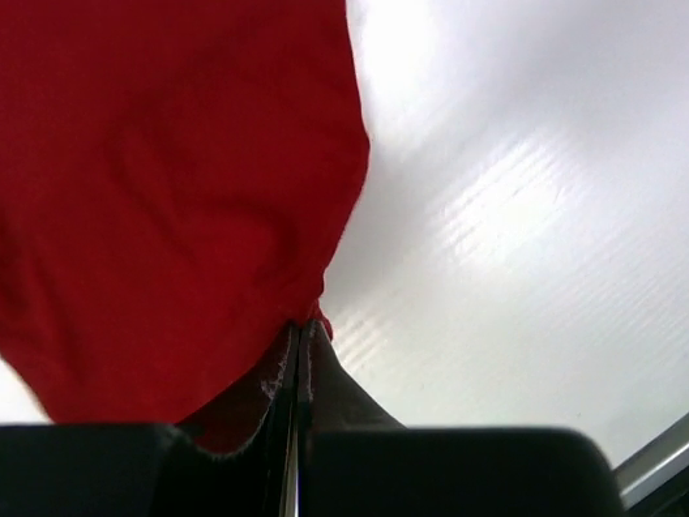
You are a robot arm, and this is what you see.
Prompt: How far away does pixel (116, 376) sit from the point where this was shot, in inches?
Response: 8.9

Prompt: depth of pixel (221, 191)
Use inches.
Response: 8.2

Prompt: Camera distance of pixel (634, 62), in inches?
Response: 8.1

Prompt: Give me the depth of pixel (500, 184). Use inches.
Response: 8.4

Prompt: Distance of pixel (247, 287) from the lens, in inches?
Response: 8.6

Prompt: What's the range from the camera to pixel (536, 184), in inches?
Response: 8.4

